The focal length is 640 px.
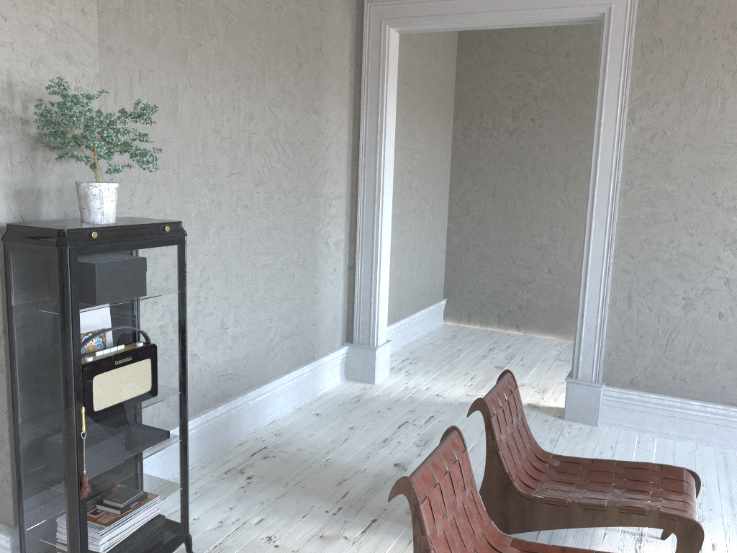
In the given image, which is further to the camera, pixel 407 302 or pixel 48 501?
pixel 407 302

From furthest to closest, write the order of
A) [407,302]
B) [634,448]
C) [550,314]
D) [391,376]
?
[550,314]
[407,302]
[391,376]
[634,448]

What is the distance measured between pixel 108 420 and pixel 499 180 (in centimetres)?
538

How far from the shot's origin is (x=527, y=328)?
7033 mm

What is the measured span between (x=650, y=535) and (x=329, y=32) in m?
3.73

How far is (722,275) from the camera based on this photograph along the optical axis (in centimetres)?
407

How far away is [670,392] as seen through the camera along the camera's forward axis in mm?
4289

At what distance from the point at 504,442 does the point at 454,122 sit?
4838 mm

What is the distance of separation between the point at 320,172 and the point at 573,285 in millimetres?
3359

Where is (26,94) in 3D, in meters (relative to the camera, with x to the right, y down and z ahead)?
(-1.34, -0.66, 2.30)

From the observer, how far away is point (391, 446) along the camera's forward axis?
400 centimetres

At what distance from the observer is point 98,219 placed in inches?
89.2

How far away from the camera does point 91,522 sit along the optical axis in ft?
7.36

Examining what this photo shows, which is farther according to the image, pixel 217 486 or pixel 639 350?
pixel 639 350

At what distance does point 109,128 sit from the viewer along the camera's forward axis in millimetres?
2138

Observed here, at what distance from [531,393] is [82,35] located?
156 inches

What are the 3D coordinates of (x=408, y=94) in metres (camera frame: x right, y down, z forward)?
(0.11, -1.68, 5.90)

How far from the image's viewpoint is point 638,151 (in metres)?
4.18

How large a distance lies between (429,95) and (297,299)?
2.91 m

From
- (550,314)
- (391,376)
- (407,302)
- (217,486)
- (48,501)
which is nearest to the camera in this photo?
(48,501)

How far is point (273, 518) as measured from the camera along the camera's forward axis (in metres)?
3.11

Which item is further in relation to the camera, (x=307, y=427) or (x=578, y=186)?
(x=578, y=186)

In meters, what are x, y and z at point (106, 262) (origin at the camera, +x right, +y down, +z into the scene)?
(-0.99, -0.05, 2.19)
